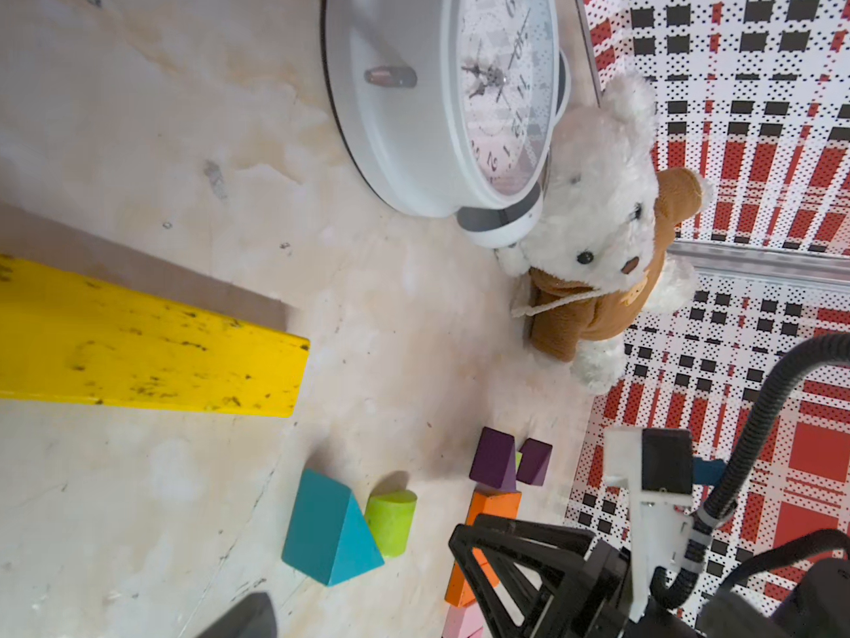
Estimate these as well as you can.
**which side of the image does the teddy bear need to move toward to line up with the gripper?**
left

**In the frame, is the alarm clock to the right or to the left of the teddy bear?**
left

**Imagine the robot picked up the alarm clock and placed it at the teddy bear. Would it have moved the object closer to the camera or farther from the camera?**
farther

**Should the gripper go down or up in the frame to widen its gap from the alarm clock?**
down

